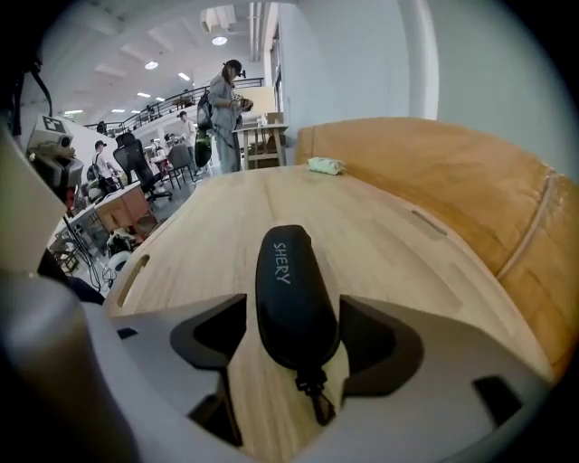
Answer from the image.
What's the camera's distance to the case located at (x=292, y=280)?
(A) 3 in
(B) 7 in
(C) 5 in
C
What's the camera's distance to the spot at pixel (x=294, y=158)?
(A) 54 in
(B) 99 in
A
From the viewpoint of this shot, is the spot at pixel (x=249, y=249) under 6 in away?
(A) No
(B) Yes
A
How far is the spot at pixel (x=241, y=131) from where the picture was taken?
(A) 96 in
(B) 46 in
B
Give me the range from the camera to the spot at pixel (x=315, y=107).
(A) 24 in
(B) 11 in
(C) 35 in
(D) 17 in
C
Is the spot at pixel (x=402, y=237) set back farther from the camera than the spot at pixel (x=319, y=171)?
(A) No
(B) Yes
A
